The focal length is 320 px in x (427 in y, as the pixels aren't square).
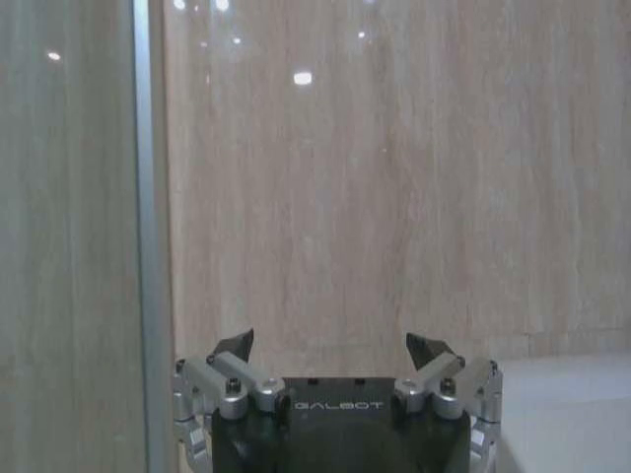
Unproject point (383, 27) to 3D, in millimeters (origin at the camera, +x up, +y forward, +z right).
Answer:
(283, 546, 106)

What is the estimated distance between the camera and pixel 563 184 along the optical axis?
0.519 meters

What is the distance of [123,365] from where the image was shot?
0.471 metres

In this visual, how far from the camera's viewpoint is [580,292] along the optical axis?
0.508m

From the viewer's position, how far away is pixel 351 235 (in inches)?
20.41

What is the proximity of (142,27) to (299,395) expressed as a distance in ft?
1.744

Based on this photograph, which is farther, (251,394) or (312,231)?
(312,231)

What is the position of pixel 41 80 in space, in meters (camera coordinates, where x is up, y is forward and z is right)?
(0.198, 0.501, -0.448)

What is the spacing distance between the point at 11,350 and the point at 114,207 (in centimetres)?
22.8

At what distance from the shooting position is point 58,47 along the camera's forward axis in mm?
501

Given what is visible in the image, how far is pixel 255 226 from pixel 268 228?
0.021 metres

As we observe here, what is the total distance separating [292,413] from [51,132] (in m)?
0.593

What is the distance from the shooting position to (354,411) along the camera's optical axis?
0.122 metres

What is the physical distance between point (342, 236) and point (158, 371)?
0.321 metres

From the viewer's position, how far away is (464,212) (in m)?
0.518

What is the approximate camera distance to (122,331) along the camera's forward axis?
475 millimetres

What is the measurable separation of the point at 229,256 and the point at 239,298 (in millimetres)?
53

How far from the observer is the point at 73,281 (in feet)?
1.600

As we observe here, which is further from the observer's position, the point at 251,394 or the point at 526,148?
the point at 526,148

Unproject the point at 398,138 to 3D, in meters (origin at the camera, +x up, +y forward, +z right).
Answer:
(0.133, 0.529, 0.129)
